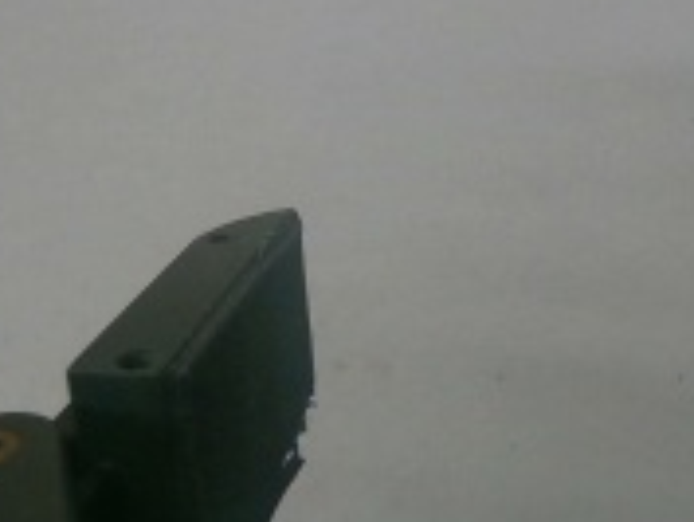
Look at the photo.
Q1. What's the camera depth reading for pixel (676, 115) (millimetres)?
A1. 147mm

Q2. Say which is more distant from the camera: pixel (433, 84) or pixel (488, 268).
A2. Pixel (433, 84)

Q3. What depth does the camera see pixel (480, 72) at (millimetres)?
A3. 169mm

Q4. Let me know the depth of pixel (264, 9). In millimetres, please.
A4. 200mm

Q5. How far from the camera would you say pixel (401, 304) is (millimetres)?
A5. 148mm

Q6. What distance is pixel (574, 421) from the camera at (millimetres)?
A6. 126mm

